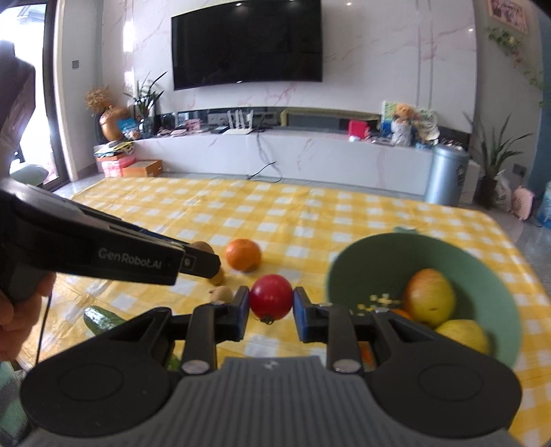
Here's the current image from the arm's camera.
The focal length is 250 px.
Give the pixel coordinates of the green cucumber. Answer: column 103, row 318
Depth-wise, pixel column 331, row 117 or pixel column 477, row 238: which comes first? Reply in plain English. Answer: Pixel column 477, row 238 is the nearer one.
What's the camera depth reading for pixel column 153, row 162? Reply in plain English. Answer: Looks like 78.1 inches.
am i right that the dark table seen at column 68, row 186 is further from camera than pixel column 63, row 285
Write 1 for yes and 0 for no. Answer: This photo doesn't show any dark table.
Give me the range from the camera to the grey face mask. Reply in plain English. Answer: I don't see any grey face mask in this image.
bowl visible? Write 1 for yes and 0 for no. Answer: 1
